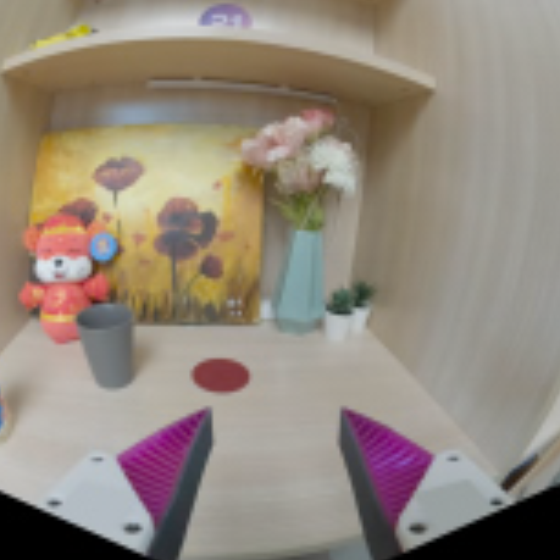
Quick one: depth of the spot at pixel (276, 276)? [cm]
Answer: approximately 74 cm
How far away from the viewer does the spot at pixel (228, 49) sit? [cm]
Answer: approximately 39 cm
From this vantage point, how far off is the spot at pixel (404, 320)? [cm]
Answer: approximately 55 cm
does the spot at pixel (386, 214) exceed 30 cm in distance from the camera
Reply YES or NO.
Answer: YES
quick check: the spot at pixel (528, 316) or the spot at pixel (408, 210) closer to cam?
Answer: the spot at pixel (528, 316)
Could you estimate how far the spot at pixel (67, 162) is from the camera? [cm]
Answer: approximately 52 cm
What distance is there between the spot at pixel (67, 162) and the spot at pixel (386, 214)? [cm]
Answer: approximately 67 cm
